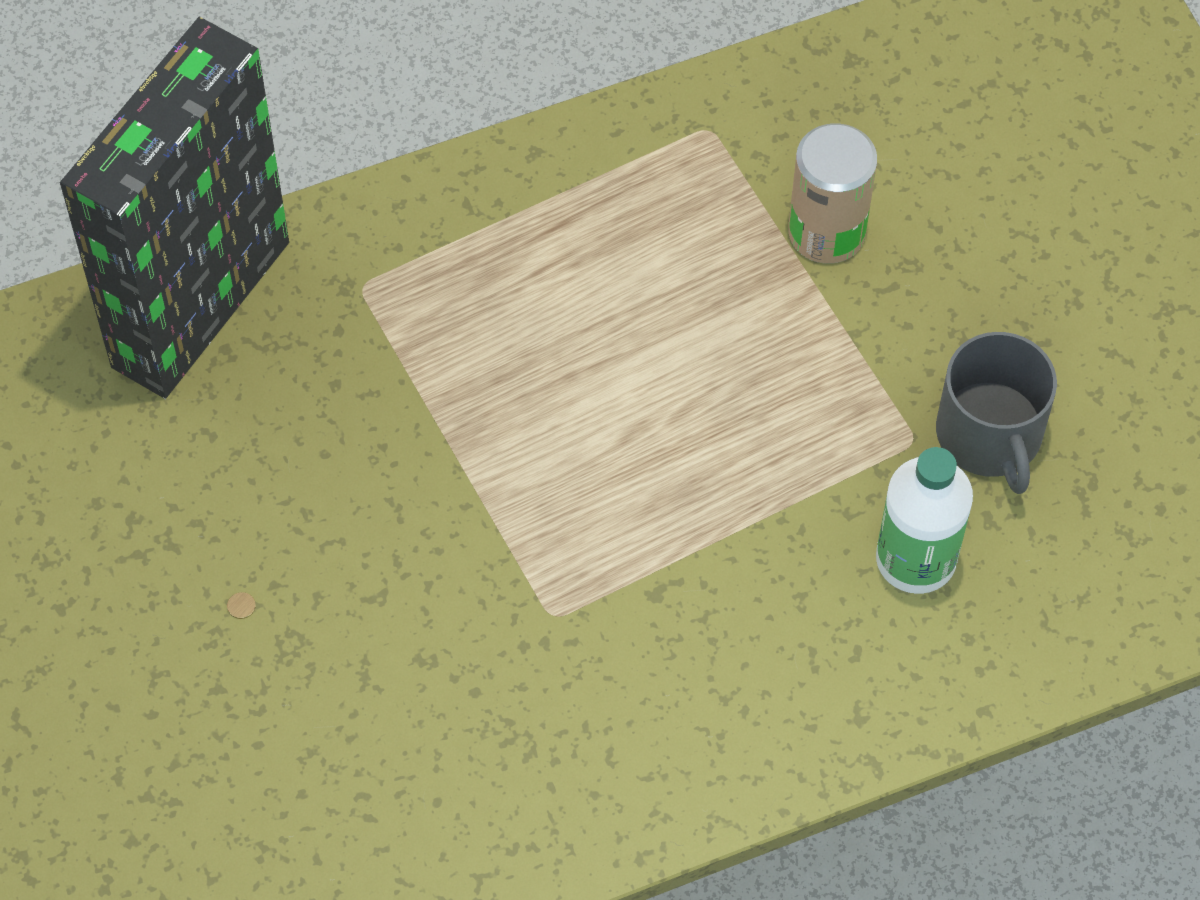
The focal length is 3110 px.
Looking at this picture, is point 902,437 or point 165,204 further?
point 902,437

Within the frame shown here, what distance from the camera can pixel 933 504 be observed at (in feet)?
7.797

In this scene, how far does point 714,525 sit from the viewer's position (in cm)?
251.6

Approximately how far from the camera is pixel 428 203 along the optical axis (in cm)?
265.6

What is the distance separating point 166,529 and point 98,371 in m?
0.160

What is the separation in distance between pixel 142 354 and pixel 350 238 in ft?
0.743

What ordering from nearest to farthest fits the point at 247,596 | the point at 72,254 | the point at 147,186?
the point at 147,186 → the point at 247,596 → the point at 72,254

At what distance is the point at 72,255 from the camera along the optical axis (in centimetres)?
348.7

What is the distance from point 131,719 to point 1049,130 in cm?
93.6

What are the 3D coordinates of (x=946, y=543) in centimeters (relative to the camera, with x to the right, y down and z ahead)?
(26.9, 7.3, 241.4)

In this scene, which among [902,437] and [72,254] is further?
[72,254]

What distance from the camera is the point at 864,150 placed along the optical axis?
253.9 cm

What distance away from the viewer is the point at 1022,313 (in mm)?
2609

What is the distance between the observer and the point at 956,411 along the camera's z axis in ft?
8.135

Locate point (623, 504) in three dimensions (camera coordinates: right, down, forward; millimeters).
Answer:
(19, 44, 2525)

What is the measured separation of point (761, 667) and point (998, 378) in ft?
1.063

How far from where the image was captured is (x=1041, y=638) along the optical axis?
97.33 inches

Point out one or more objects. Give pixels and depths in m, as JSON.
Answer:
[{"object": "coin", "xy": [241, 605], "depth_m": 2.479}, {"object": "box", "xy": [179, 206], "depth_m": 2.399}]
